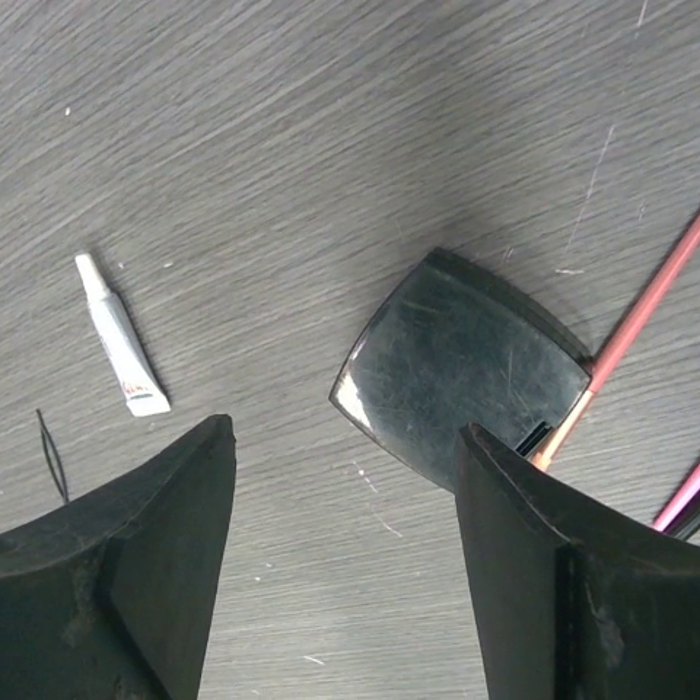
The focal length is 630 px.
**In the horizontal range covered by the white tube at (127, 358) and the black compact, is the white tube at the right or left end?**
Left

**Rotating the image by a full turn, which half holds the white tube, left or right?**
Left

